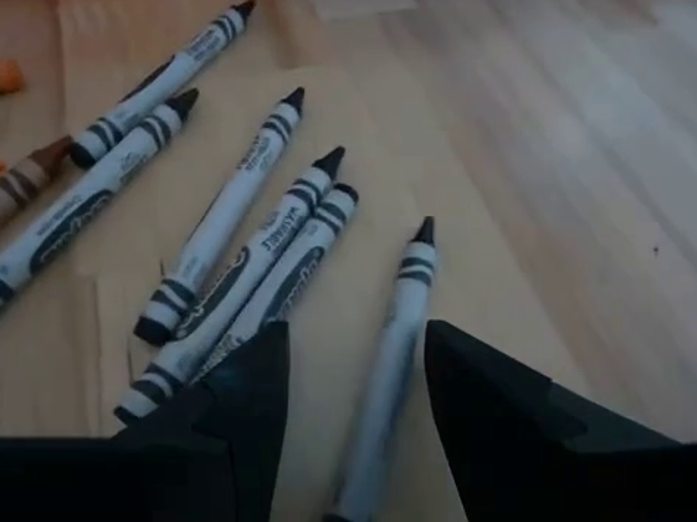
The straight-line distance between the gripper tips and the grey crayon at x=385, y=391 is 0.013 m.
